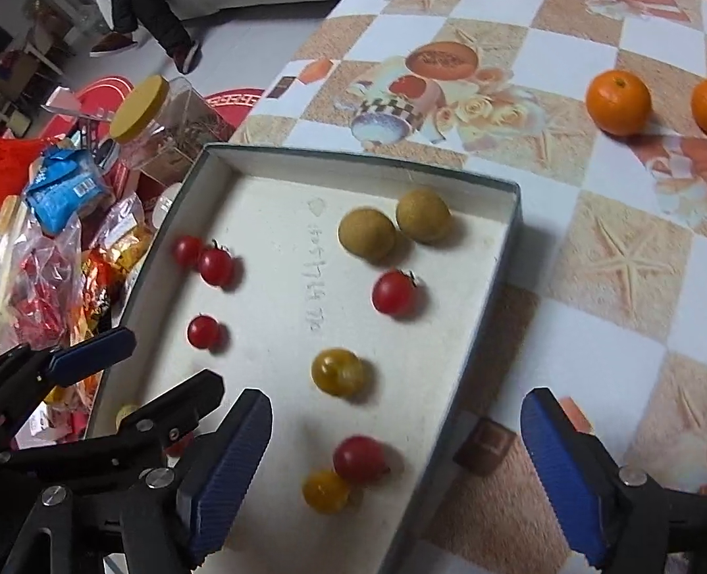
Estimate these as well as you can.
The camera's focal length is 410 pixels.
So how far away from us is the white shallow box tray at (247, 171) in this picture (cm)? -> 26.8 cm
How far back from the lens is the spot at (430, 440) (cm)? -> 17.0 cm
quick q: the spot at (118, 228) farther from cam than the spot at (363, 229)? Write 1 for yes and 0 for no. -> 1
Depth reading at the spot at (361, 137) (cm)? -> 24.9 cm
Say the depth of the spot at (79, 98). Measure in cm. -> 96.8 cm
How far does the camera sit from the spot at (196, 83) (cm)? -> 146.3 cm
